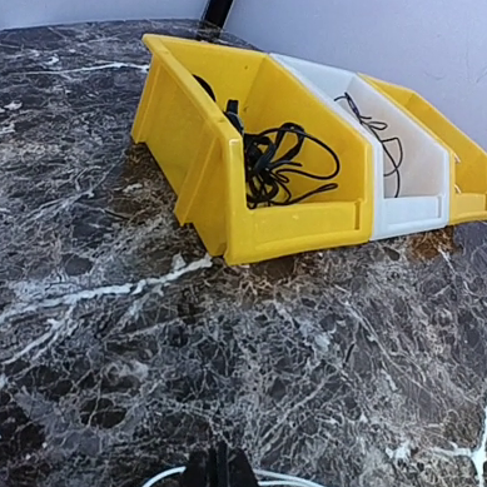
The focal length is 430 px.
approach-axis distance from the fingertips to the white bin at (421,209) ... 242 mm
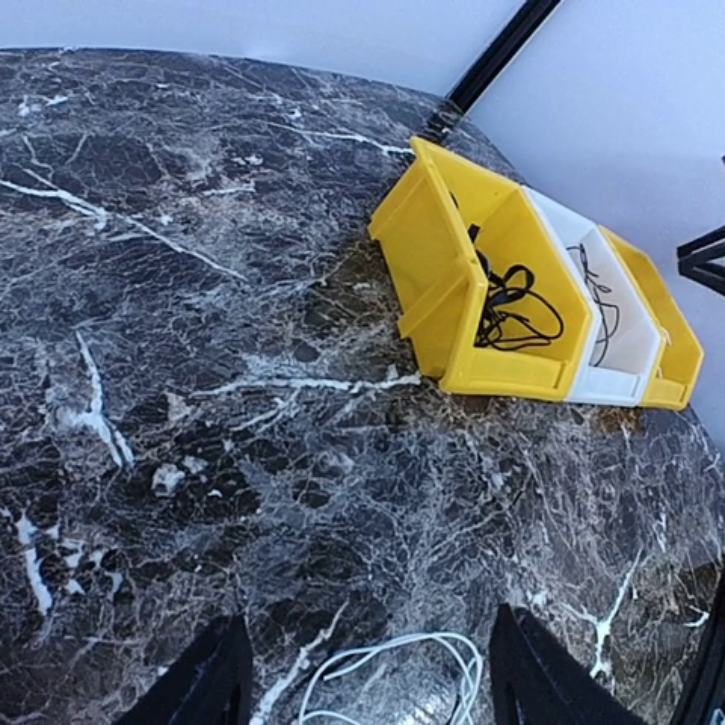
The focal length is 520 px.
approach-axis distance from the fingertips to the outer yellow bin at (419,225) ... 286 mm
